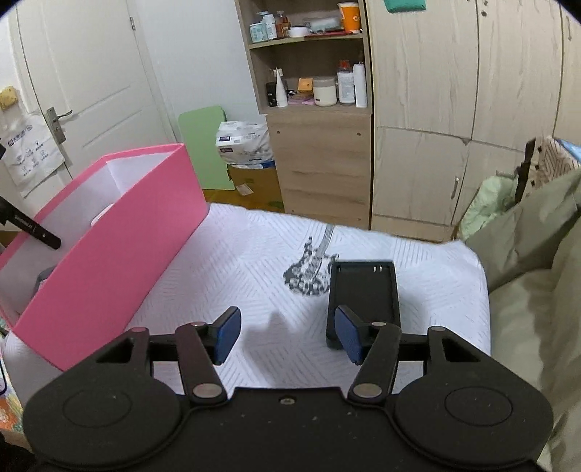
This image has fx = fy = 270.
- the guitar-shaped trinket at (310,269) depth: 27 cm.
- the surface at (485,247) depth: 38 cm.
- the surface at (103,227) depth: 21 cm.
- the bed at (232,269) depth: 29 cm.
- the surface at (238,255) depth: 30 cm.
